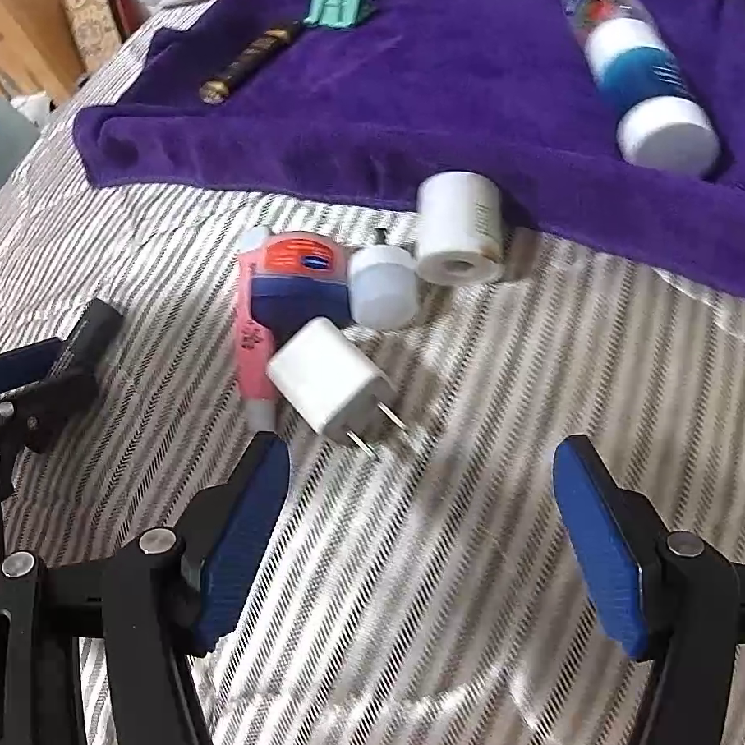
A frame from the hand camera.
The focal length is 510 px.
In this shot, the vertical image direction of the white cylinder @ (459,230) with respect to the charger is up.
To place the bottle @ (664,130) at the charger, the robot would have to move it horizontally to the left in the image.
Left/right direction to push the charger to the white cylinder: right.
